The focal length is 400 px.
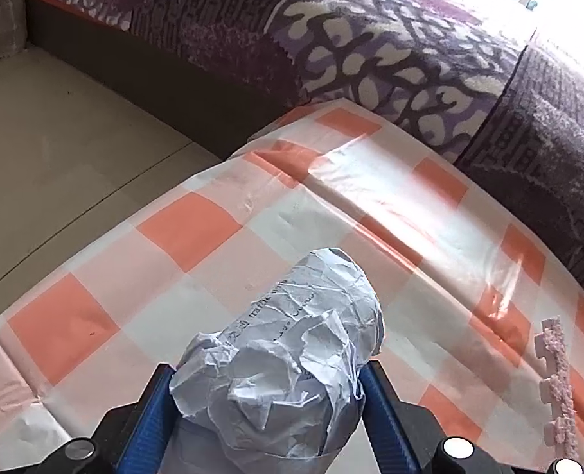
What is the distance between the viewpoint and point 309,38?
0.450 m

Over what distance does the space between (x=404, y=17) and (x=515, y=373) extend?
0.444 meters

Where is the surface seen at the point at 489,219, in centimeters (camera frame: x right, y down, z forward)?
(20.1, -2.1, 36.8)

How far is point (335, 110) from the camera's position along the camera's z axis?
433 millimetres

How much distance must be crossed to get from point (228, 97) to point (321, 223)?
0.364 metres

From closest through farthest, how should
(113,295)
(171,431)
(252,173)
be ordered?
1. (171,431)
2. (113,295)
3. (252,173)

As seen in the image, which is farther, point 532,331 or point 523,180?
point 523,180

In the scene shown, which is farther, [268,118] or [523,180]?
[268,118]

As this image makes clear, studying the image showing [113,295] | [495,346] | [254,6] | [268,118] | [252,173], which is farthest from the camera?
[268,118]

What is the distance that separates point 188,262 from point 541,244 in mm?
366

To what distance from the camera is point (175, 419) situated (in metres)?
0.094

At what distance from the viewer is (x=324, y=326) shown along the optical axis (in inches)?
4.16

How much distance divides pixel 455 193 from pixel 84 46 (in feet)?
2.689

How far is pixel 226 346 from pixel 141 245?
0.593 ft

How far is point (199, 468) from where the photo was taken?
3.45 inches

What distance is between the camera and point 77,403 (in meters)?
0.184

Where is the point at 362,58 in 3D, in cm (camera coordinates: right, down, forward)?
(8.4, -21.2, 43.1)

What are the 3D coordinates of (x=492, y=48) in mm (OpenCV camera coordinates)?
(277, -266, 451)

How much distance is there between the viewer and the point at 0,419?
162 millimetres

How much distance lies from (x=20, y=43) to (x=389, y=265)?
1156 mm

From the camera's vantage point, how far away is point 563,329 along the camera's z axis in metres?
0.302

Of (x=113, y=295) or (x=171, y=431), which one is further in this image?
(x=113, y=295)

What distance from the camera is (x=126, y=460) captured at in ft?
0.211
